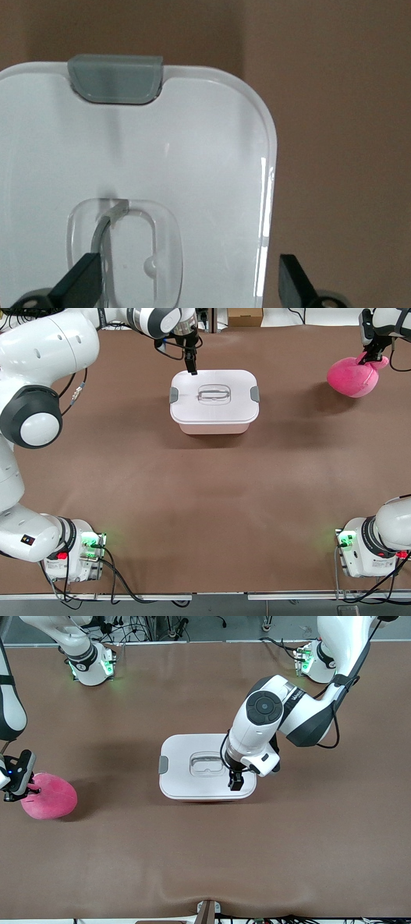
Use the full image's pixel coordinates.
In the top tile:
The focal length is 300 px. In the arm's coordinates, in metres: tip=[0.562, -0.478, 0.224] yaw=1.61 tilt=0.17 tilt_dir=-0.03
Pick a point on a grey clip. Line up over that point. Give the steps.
Grey clip: pixel (115, 77)
Going straight down, the gripper lands at: (197, 208)
Offset right in the image ≈ -0.052 m
Offset up in the image ≈ 0.103 m
Image right, in the arm's axes = (cos(yaw), sin(yaw)) = (cos(1.61), sin(1.61)) = (-0.039, 0.999)
Image up, in the arm's axes = (-sin(yaw), cos(yaw)) = (-0.999, -0.039)
Move = offset right × image right + offset up × image up = -0.052 × (-0.039, 0.999) + 0.103 × (-0.999, -0.039) = (-0.101, -0.056) m
New position = tip + move = (0.562, -0.478) + (-0.101, -0.056) = (0.461, -0.534) m
Length of the move = √((-0.101)² + (-0.056)²) = 0.115 m
Already lined up (within 0.02 m)? 0.115 ≥ 0.02, so no
